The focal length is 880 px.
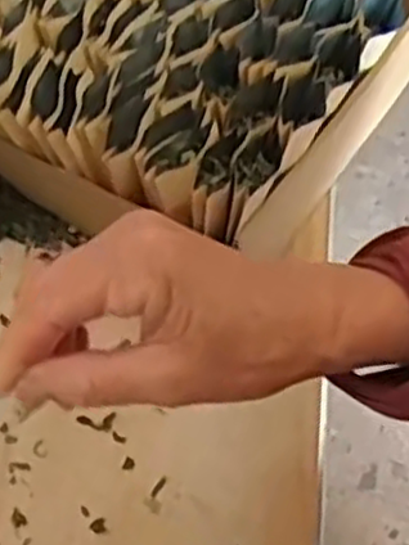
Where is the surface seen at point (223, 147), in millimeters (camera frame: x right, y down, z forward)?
(10, -64, 467)

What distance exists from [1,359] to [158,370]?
57mm

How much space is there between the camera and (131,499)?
0.478m

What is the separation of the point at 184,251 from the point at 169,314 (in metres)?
0.022

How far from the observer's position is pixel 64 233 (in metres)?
0.567

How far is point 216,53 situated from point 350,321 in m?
0.241

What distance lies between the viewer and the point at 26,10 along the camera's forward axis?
535 millimetres

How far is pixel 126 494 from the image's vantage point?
479mm

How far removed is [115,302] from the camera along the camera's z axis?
0.298 metres

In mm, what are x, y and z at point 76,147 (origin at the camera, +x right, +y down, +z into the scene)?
(-69, -66, 482)

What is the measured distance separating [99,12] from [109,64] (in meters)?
0.048

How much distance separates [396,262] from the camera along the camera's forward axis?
335mm

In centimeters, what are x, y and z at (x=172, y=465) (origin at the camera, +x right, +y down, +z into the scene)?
(-1.8, 10.8, 48.6)

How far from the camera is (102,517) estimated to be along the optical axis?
473 mm

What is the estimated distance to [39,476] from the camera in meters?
0.484

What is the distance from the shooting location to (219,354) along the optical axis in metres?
0.307
